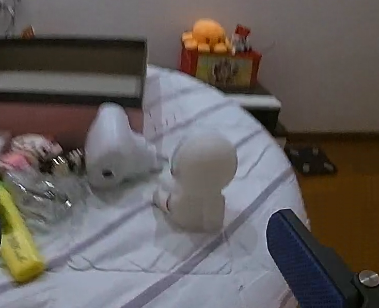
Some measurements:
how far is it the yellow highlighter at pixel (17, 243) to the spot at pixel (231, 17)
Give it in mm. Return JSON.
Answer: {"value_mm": 1428}
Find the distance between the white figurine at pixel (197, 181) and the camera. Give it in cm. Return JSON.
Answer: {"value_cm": 19.8}
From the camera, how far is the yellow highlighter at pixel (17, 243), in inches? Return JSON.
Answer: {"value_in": 6.6}
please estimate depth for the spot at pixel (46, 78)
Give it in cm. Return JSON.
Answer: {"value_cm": 41.8}
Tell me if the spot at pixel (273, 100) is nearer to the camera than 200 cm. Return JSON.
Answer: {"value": true}
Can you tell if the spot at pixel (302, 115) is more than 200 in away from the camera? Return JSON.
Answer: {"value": false}
